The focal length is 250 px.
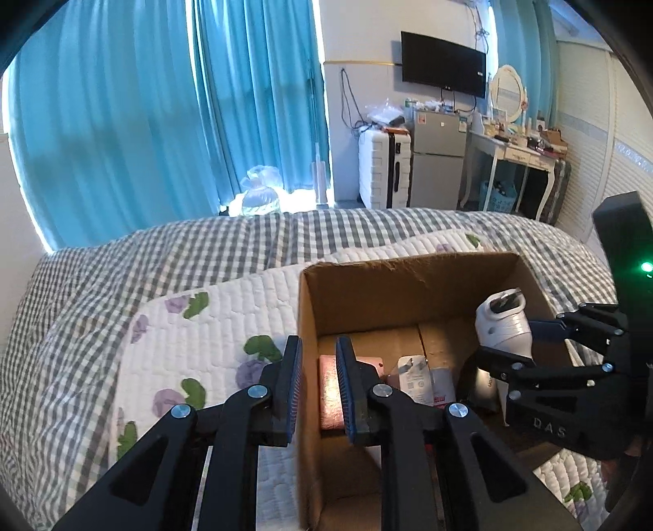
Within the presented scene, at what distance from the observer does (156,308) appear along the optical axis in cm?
28.3

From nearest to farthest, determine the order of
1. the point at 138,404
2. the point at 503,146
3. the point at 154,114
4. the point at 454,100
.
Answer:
the point at 138,404 < the point at 154,114 < the point at 503,146 < the point at 454,100

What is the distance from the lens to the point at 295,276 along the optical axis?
319 mm

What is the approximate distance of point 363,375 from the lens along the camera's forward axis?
3.55 inches

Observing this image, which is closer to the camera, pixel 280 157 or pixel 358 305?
pixel 358 305

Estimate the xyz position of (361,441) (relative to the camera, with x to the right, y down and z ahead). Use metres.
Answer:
(0.014, 0.050, 0.066)

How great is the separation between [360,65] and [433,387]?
77.49 inches

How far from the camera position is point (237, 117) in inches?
62.92

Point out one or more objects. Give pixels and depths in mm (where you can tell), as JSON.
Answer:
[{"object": "dressing table", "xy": [518, 151]}, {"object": "small fridge", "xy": [439, 159], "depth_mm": 1392}, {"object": "grey checked bedspread", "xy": [123, 262], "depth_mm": 359}, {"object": "box", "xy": [408, 282], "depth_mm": 208}, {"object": "white suitcase", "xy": [386, 168], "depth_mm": 1429}, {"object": "white floral quilt", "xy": [212, 327], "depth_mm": 273}]

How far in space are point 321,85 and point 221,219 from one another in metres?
1.699

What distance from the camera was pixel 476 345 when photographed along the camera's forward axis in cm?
23.6

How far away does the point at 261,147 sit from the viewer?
1785mm

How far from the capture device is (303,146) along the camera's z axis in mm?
1809

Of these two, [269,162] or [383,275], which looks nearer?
[383,275]

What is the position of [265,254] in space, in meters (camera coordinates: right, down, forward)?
(-0.075, -0.036, 0.357)

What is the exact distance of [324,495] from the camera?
157 mm

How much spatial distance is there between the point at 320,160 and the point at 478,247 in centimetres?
179.5
